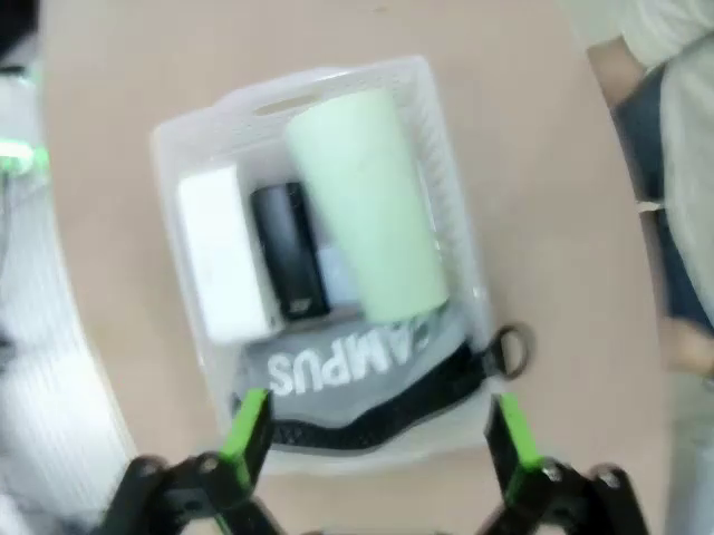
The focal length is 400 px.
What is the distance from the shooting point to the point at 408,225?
26.9 centimetres

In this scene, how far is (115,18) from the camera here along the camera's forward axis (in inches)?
13.40

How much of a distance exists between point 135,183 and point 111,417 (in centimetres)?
40.9

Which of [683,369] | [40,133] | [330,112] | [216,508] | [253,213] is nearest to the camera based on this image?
[216,508]

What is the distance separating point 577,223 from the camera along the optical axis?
1.080 ft

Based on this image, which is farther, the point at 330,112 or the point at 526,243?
the point at 526,243

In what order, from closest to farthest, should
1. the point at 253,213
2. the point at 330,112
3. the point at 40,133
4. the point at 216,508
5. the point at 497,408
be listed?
the point at 216,508, the point at 497,408, the point at 330,112, the point at 253,213, the point at 40,133

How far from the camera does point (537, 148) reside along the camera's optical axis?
327 millimetres

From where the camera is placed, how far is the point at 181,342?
1.211 feet

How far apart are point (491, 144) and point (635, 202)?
0.519 feet

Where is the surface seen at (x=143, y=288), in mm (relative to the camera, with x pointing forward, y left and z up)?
(368, 215, -11)

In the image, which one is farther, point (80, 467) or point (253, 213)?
point (80, 467)

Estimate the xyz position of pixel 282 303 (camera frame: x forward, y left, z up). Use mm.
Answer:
(311, 58, -20)

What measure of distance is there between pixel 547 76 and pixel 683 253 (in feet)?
0.74

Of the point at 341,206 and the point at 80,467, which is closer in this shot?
the point at 341,206

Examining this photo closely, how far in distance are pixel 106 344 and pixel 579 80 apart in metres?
0.56

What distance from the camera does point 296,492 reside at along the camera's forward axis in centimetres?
37.1

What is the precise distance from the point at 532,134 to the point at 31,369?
2.761 feet

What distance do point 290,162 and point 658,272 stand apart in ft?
1.23

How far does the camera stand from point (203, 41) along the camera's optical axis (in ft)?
1.11

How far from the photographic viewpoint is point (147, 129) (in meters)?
0.35

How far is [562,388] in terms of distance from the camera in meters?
0.34

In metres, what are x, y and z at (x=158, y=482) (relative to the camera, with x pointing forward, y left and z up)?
(0.085, 0.051, -0.052)
